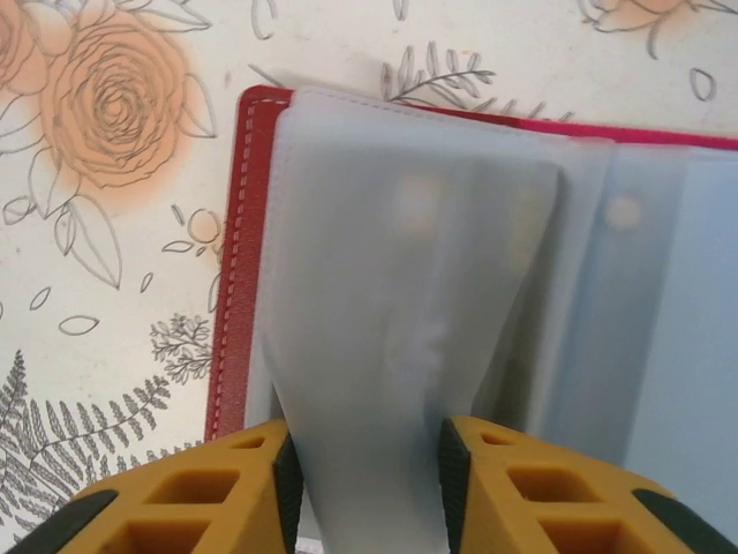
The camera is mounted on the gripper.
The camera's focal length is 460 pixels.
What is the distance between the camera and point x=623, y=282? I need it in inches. Roughly 4 inches
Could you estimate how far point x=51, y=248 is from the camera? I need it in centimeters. Roughly 12 centimeters
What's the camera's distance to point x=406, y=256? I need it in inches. Roughly 3 inches
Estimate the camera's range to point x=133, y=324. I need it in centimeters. Roughly 12 centimeters
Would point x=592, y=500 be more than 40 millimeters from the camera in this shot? Yes
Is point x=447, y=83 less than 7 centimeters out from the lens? No
